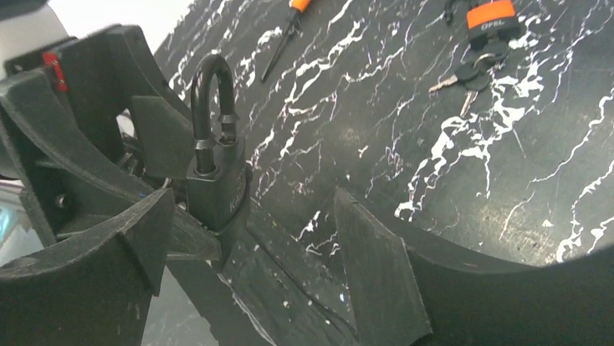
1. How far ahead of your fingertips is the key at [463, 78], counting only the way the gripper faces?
21.7 cm
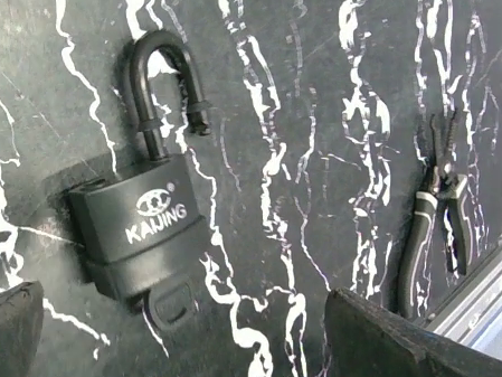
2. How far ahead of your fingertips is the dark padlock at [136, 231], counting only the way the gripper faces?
4.8 cm
